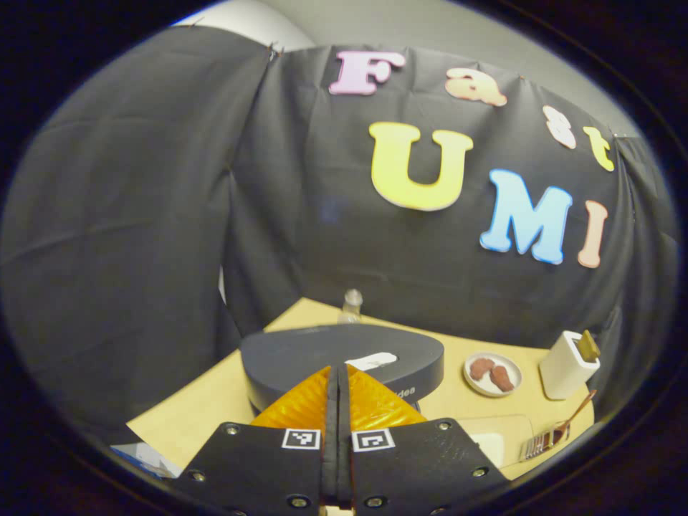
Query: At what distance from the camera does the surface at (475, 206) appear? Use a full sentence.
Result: In camera coordinates, the surface at (475, 206) has a depth of 65.5 cm.
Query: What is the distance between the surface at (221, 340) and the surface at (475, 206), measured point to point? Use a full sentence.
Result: The real-world distance between the surface at (221, 340) and the surface at (475, 206) is approximately 122.2 cm.
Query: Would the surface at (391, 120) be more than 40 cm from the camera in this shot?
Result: Yes
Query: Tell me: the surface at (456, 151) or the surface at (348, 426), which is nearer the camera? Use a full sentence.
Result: Between the surface at (456, 151) and the surface at (348, 426), the lens is nearest to the surface at (348, 426).
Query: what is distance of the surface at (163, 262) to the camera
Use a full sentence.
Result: Seen from the camera, the surface at (163, 262) lies at a depth of 60.7 cm.
